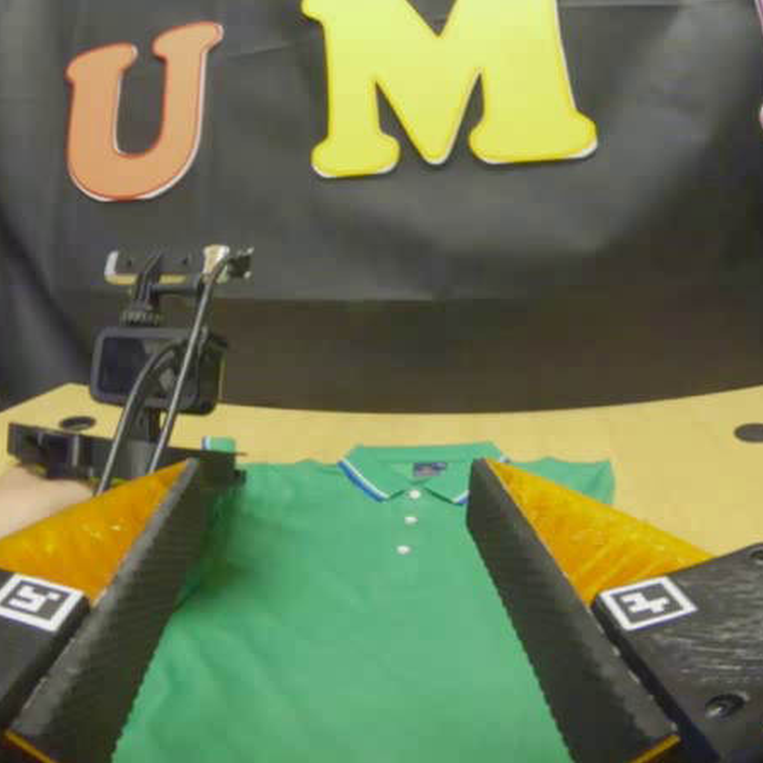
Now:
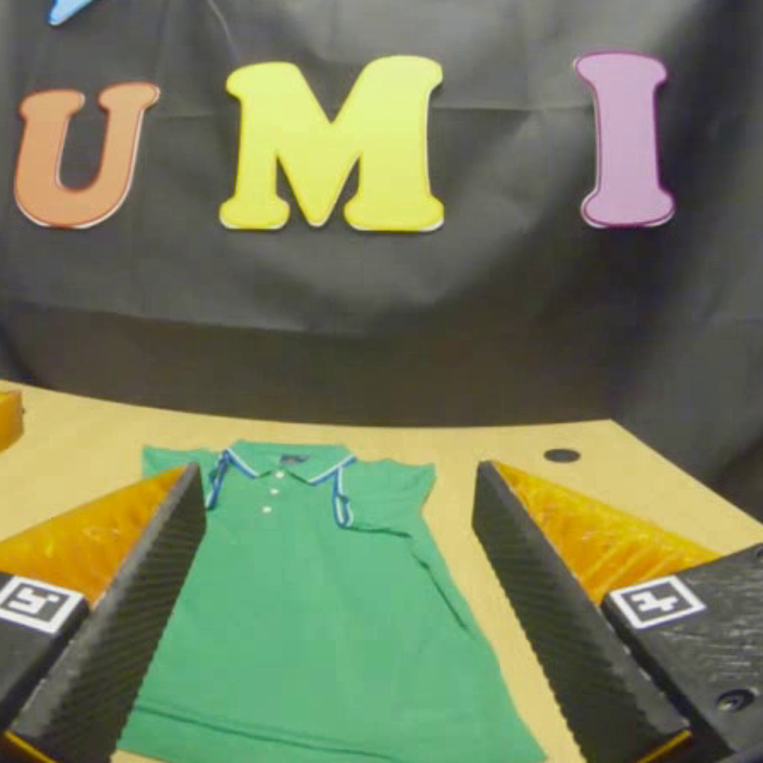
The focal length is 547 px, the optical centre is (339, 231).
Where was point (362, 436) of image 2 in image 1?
[514, 426]
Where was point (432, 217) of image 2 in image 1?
[582, 139]
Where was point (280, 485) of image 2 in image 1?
[418, 509]
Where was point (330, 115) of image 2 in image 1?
[435, 26]
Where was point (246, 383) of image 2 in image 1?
[367, 370]
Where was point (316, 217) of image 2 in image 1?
[434, 152]
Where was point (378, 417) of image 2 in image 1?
[533, 401]
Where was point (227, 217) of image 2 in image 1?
[323, 164]
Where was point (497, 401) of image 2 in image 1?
[677, 370]
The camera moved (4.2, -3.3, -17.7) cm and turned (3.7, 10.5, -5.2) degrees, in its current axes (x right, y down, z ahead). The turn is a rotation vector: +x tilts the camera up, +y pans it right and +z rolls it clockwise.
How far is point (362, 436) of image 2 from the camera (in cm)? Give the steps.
Match in image 1: (514, 426)
Lens distortion: too large to triangulate
Depth by eye ≈ 77.9 cm
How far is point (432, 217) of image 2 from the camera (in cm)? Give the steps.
Match in image 1: (582, 139)
Lens distortion: too large to triangulate
Depth by eye ≈ 80.4 cm
